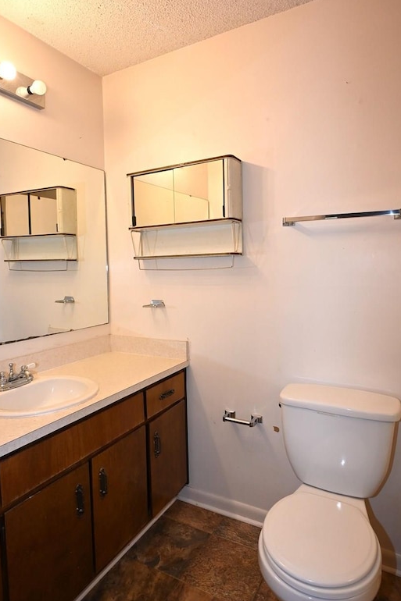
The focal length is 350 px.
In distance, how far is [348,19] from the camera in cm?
152

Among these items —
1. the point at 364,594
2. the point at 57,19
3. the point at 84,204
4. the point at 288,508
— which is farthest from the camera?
the point at 84,204

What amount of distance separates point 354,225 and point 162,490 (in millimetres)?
1613

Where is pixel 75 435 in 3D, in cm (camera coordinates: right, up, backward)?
(-48, -51, -133)

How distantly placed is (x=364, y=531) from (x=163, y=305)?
1377 millimetres

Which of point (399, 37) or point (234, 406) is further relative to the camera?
point (234, 406)

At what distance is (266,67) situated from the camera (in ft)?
5.58

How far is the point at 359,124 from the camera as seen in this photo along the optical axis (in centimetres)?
153

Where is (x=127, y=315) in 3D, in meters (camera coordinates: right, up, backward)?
(-0.46, -0.10, -2.20)

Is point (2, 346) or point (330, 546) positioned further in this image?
point (2, 346)

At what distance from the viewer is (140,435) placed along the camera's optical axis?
65.3 inches

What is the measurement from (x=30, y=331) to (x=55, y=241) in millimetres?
504

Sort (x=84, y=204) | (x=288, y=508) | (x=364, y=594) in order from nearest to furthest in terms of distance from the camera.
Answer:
(x=364, y=594) < (x=288, y=508) < (x=84, y=204)

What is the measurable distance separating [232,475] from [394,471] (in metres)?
0.80

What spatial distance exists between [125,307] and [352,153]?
1.49 m

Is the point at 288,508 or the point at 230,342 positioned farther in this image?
the point at 230,342

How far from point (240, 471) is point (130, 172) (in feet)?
5.99

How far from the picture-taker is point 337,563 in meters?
1.09

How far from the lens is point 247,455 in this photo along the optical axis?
190 cm

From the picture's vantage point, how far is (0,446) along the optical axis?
106cm

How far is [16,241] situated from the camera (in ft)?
5.53

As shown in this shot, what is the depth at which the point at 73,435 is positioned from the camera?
1.32m

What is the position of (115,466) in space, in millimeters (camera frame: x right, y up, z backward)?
(-370, -719, -1518)
